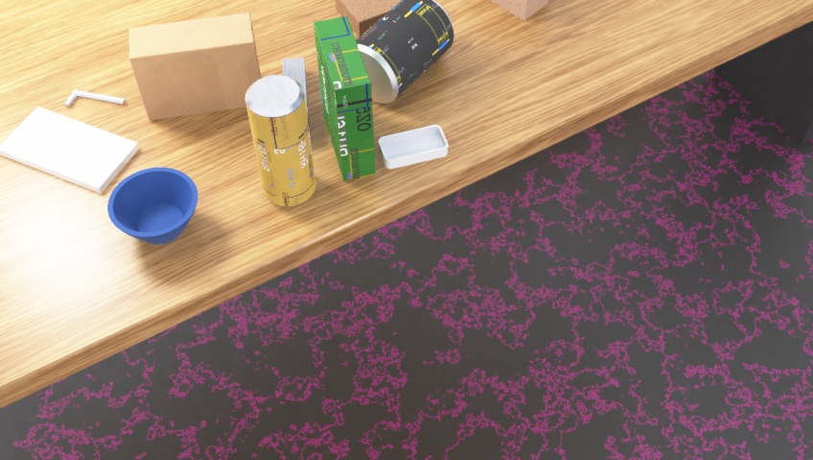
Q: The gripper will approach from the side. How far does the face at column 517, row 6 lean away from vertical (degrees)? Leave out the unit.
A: 0
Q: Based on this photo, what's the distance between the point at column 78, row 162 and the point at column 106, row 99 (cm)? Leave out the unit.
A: 10
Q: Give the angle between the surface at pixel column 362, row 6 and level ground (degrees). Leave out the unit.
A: 0
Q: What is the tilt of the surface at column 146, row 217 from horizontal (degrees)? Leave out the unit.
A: 1
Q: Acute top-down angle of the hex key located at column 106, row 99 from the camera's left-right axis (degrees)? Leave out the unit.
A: 14
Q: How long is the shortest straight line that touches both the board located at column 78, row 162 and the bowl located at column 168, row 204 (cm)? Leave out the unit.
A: 5
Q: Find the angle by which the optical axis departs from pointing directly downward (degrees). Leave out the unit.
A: 37
